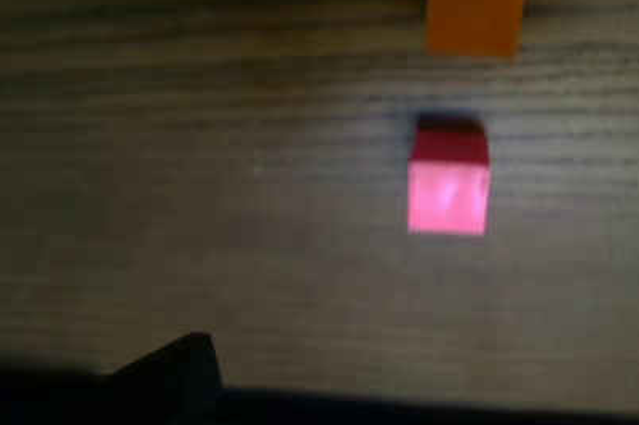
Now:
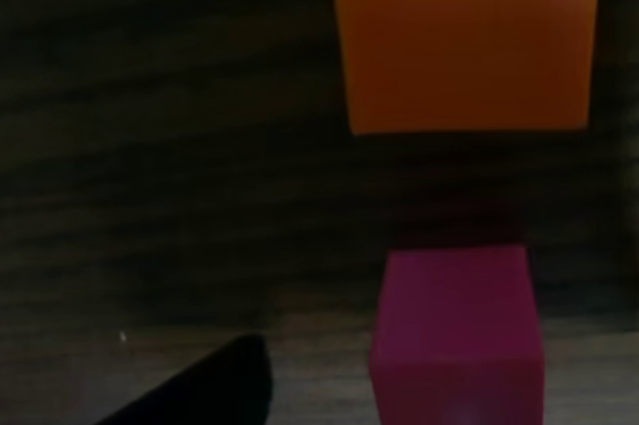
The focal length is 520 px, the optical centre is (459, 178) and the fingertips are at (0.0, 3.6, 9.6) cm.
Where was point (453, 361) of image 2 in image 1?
[446, 164]
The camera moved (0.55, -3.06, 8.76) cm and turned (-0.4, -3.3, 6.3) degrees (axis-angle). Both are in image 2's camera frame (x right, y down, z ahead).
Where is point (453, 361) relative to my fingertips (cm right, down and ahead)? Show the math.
Same point in image 1: (446, 164)
Lens distortion: small
With the camera's turn undone = (446, 164) rotated by (0.4, 3.3, -6.3) degrees = (474, 160)
Shift in y = 160 − 361 = -201 px
Pixels from centre = 160 − 178 = -18 px
Depth = (focal length × move down − pixels from centre × move ahead) ÷ shift = (520 × (-3.06) − (-18) × 8.76) ÷ (-201) = (-1591.2 − (-157.68)) ÷ (-201) = -1433.52 ÷ (-201) = 7.1 cm
Right of the camera = (x − centre x) × depth ÷ focal length = (453 − 459) × 7.1 ÷ 520 = -0.1 cm
Down from the camera = (y − centre y) × depth ÷ focal length = (361 − 178) × 7.1 ÷ 520 = 2.5 cm
From the fingertips = (right, down, depth) − fingertips = (-0.1, 2.5, 7.1) − (0.0, 3.6, 9.6) = (-0.1, -1.1, -2.5) cm
Between the fingers? no
